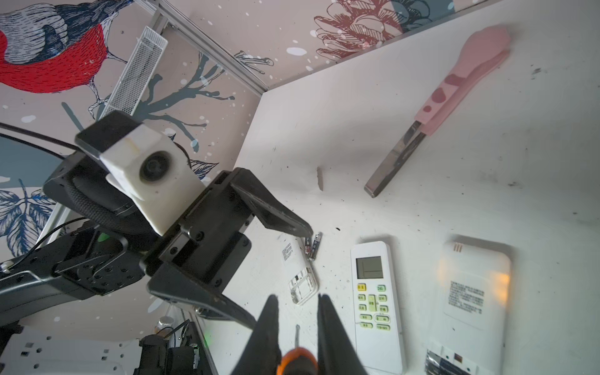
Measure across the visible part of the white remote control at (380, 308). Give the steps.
Physical size ≈ 5.4 cm
Opposite edges: (354, 310), (398, 307)
Size in the image = √((398 − 354)² + (310 − 307)²) = 44 px
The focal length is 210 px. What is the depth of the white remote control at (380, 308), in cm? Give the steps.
Depth = focal length × physical size ÷ size in the image = 210 × 5.4 ÷ 44 = 25.8 cm
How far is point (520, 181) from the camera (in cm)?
21.2
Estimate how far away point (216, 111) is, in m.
0.762
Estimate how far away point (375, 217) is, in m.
0.309
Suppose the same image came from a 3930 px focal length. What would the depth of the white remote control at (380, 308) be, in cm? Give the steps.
Depth = focal length × physical size ÷ size in the image = 3930 × 5.4 ÷ 44 = 482.3 cm
